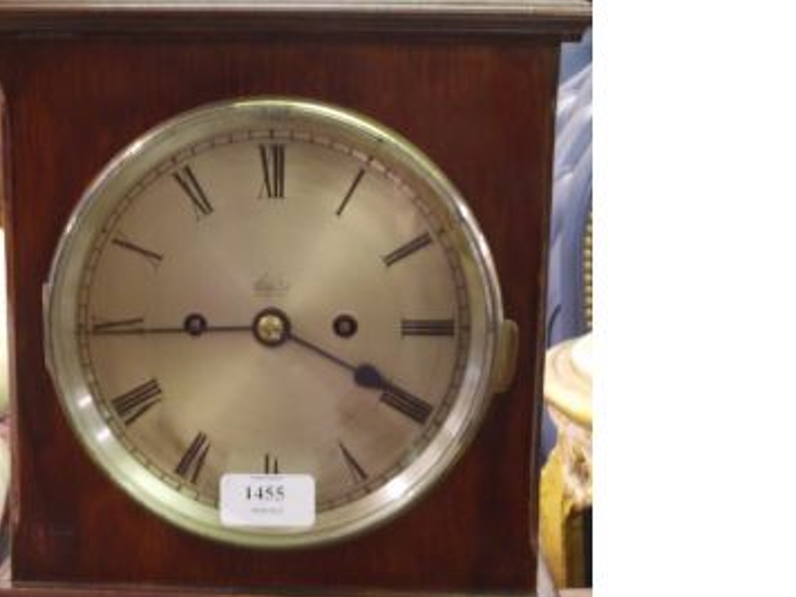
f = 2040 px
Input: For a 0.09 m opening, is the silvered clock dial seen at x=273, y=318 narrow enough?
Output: no
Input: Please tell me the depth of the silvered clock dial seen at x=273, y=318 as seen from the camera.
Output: It's 952 mm away.
